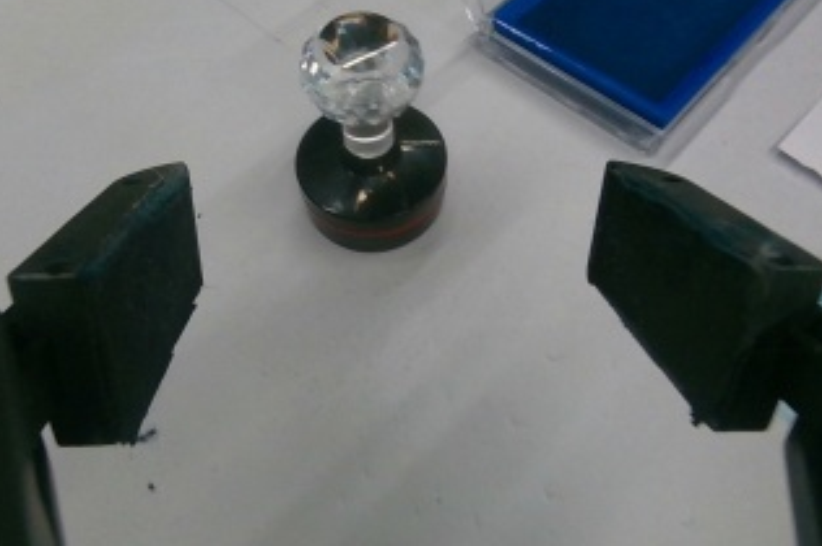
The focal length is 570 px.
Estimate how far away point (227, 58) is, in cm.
25.5
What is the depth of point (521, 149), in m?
0.219
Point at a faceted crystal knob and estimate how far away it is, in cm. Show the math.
Location: (360, 58)
Edges: (324, 112), (418, 42)
Span in the image = sqrt((418 - 324)^2 + (112 - 42)^2) = 117 px
Real span ≈ 3.2 cm
Depth = focal length * real span / span in the image = 570 * 3.2 / 117 = 15.6 cm
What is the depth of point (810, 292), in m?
0.072
